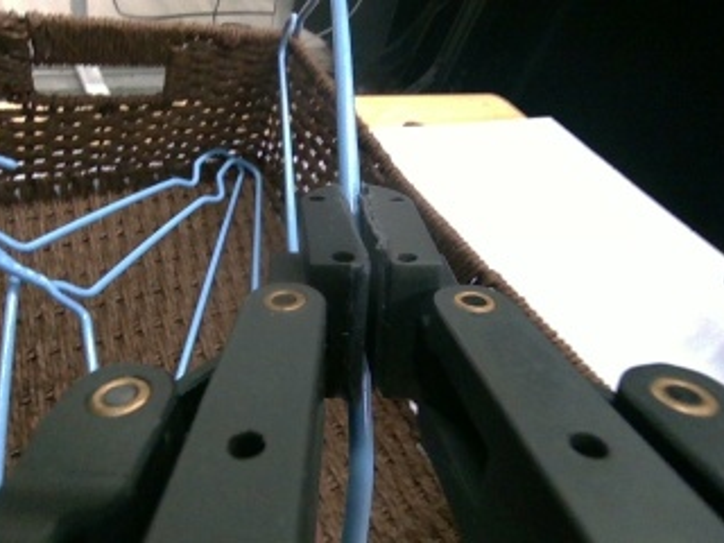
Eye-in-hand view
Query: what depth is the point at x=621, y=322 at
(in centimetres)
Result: 46.6 cm
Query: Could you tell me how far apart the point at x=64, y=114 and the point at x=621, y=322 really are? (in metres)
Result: 0.479 m
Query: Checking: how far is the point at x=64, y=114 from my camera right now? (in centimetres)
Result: 29.4 cm
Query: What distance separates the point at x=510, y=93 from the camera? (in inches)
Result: 56.4 in
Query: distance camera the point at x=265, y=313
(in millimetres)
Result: 74 mm
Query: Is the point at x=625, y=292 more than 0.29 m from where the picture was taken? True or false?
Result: true
